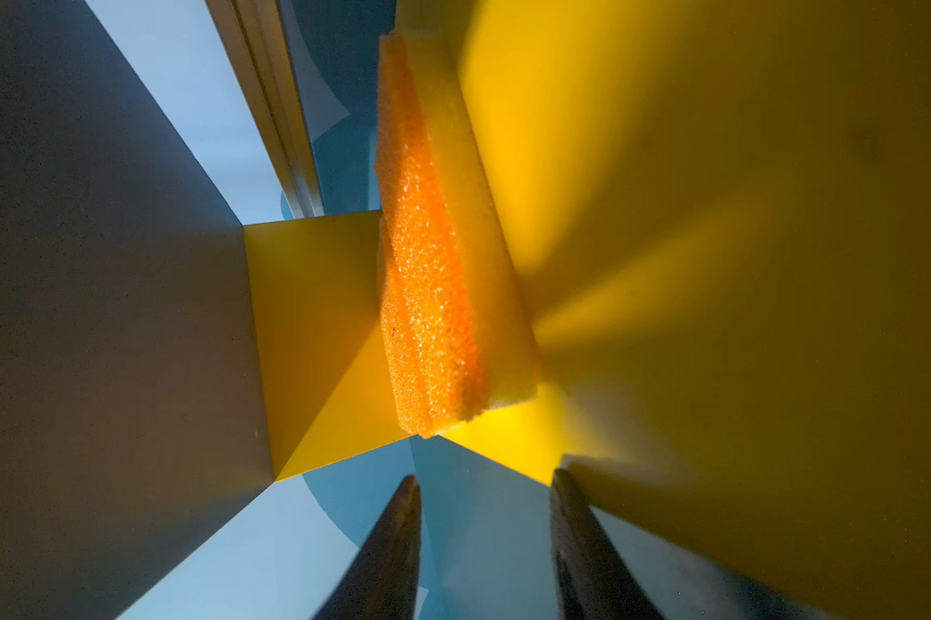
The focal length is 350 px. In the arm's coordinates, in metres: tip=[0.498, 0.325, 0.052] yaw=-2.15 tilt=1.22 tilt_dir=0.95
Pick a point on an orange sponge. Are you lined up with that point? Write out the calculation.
Orange sponge: at (456, 329)
Where the gripper would land, going straight down: (560, 461)
Error right in the image: about -0.018 m
Error up in the image: about 0.037 m
Image right, in the arm's axes = (cos(yaw), sin(yaw)) = (cos(-2.15), sin(-2.15)) = (-0.547, -0.837)
Image up, in the arm's axes = (-sin(yaw), cos(yaw)) = (0.837, -0.547)
Move = error right * image right + error up * image up = -0.018 * (-0.547, -0.837) + 0.037 * (0.837, -0.547) = (0.041, -0.005) m
New position = tip + move = (0.498, 0.325) + (0.041, -0.005) = (0.539, 0.320) m
Distance to move = sqrt(0.041^2 + (-0.005)^2) = 0.041 m
Lined up (within 0.02 m)? 0.041 >= 0.02, so no
